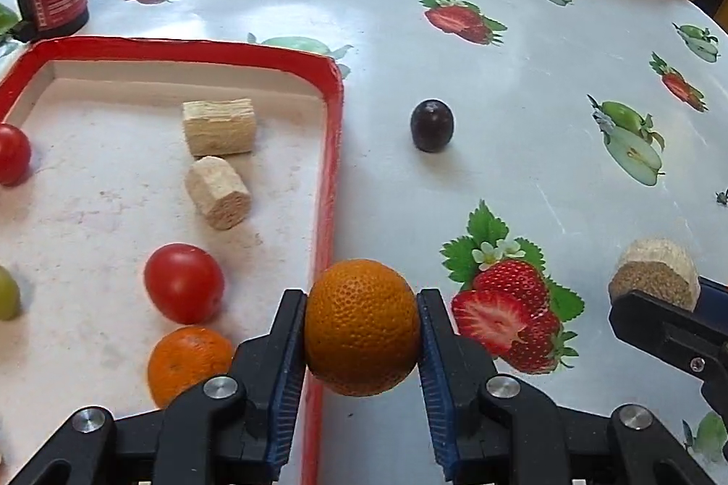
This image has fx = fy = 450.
Depth-wise, of the small chunk at (219, 194) and the dark grape at (432, 122), the nearer is the small chunk.
The estimated length of the small chunk at (219, 194) is 34 millimeters.
